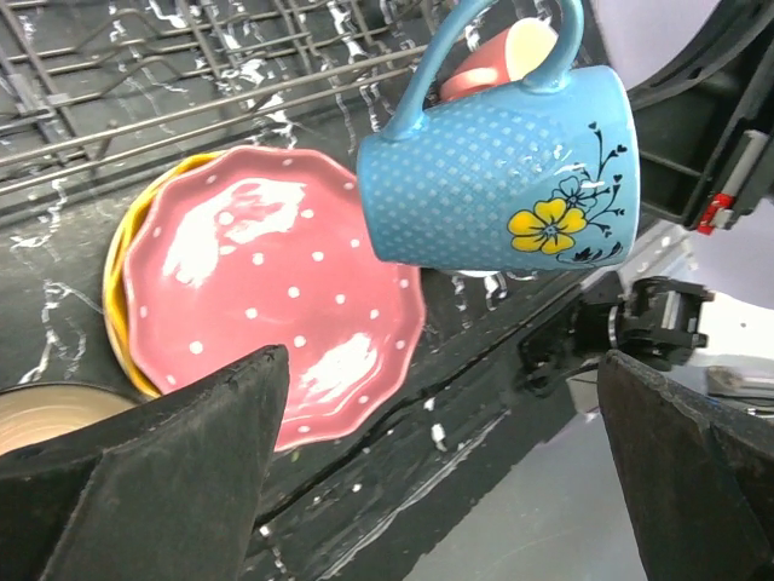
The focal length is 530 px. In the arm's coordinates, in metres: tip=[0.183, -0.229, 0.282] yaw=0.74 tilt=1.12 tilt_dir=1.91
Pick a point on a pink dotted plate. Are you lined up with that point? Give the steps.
Pink dotted plate: pixel (253, 269)
Going straight down, the gripper lands at: (198, 350)
Gap right in the image ≈ 0.020 m
Gap up in the image ≈ 0.053 m
Image right, in the arm's axes = (cos(yaw), sin(yaw)) = (cos(0.74), sin(0.74)) = (0.738, 0.674)
Image up, in the arm's axes = (-sin(yaw), cos(yaw)) = (-0.674, 0.738)
Move = gap right × image right + gap up × image up = 0.020 × (0.738, 0.674) + 0.053 × (-0.674, 0.738) = (-0.021, 0.053) m
Goal = tip + move = (0.183, -0.229) + (-0.021, 0.053) = (0.162, -0.176) m
Distance to move = √((-0.021)² + 0.053²) = 0.057 m
Lined up (within 0.02 m)? 0.057 ≥ 0.02, so no
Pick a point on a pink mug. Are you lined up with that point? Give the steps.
Pink mug: pixel (513, 53)
Going straight down, the gripper lands at: (198, 350)
Gap right in the image ≈ 0.219 m
Gap up in the image ≈ 0.254 m
Image right, in the arm's axes = (cos(yaw), sin(yaw)) = (cos(0.74), sin(0.74)) = (0.738, 0.674)
Image up, in the arm's axes = (-sin(yaw), cos(yaw)) = (-0.674, 0.738)
Move = gap right × image right + gap up × image up = 0.219 × (0.738, 0.674) + 0.254 × (-0.674, 0.738) = (-0.010, 0.335) m
Goal = tip + move = (0.183, -0.229) + (-0.010, 0.335) = (0.173, 0.106) m
Distance to move = √((-0.010)² + 0.335²) = 0.335 m
Lined up (within 0.02 m)? 0.335 ≥ 0.02, so no
